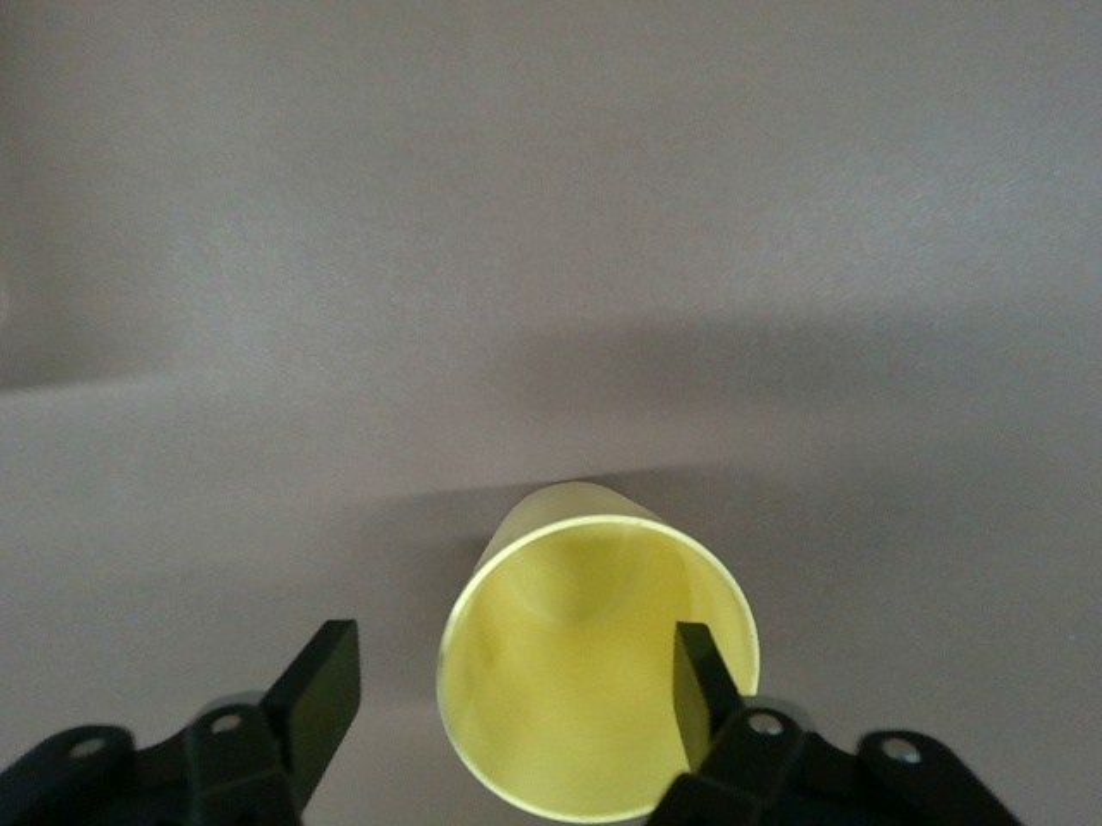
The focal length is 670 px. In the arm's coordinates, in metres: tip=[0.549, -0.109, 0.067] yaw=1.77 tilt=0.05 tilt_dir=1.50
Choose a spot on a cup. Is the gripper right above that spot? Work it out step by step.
Cup: at (557, 646)
Going straight down, the gripper lands at: (517, 580)
Gap right in the picture ≈ 0.013 m
Gap up in the picture ≈ -0.019 m
Picture right, in the arm's axes = (cos(yaw), sin(yaw)) = (cos(1.77), sin(1.77)) = (-0.198, 0.980)
Picture up, in the arm's axes = (-sin(yaw), cos(yaw)) = (-0.980, -0.198)
Move = gap right * picture right + gap up * picture up = 0.013 * (-0.198, 0.980) + (-0.019) * (-0.980, -0.198) = (0.016, 0.017) m
Target = tip + move = (0.549, -0.109) + (0.016, 0.017) = (0.565, -0.092) m
Distance to move = sqrt(0.016^2 + 0.017^2) = 0.023 m
Lined up (within 0.02 m)? 0.023 >= 0.02, so no
